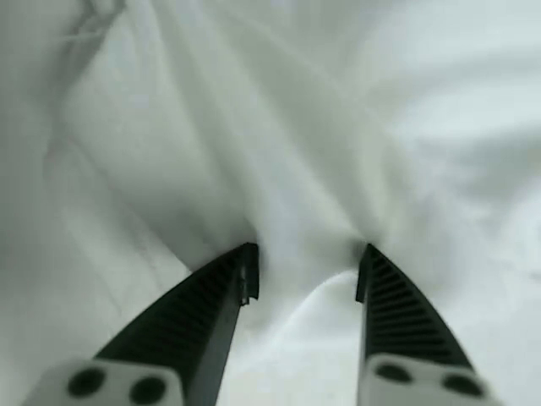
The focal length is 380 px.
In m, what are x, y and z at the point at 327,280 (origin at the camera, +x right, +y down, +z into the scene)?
(0.017, 0.027, 0.133)

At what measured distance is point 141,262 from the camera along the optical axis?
0.129 m

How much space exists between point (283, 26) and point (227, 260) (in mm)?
70

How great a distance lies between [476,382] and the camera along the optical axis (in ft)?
0.240

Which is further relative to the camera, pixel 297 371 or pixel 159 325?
pixel 297 371

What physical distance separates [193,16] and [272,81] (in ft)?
0.086

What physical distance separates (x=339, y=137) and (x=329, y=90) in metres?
0.014

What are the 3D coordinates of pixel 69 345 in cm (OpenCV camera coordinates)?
(-7.9, 5.3, 14.4)

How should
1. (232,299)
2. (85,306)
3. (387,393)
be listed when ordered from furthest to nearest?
(85,306) → (232,299) → (387,393)

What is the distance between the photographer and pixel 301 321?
14.0 cm

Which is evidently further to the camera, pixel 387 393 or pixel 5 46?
pixel 5 46

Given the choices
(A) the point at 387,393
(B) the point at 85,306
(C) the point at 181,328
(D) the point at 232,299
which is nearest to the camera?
(A) the point at 387,393

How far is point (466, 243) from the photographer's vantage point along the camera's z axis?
0.126 m

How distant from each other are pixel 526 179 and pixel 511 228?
0.017 meters

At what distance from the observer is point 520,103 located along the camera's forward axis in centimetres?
10.8

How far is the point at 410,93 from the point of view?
107 mm

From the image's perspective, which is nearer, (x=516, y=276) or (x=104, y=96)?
(x=104, y=96)

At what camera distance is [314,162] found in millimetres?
116

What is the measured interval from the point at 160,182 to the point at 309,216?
48mm

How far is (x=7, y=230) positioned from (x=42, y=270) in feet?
0.056

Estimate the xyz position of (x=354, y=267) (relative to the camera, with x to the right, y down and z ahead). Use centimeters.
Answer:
(2.6, 2.2, 13.1)

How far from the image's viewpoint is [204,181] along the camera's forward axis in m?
0.118

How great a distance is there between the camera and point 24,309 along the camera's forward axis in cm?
13.7
